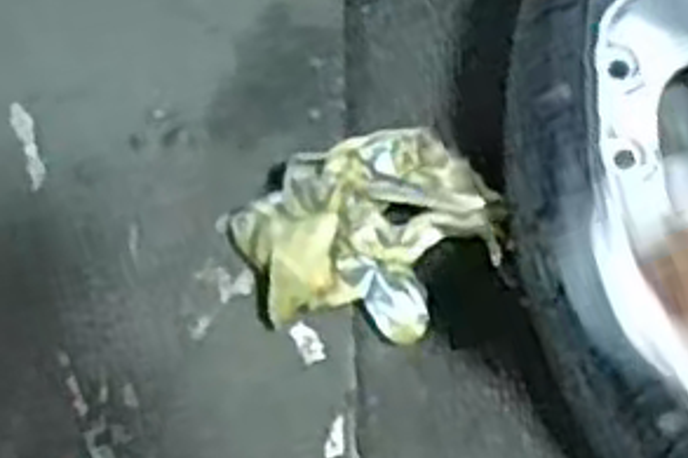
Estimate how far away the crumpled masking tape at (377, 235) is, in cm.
67.3
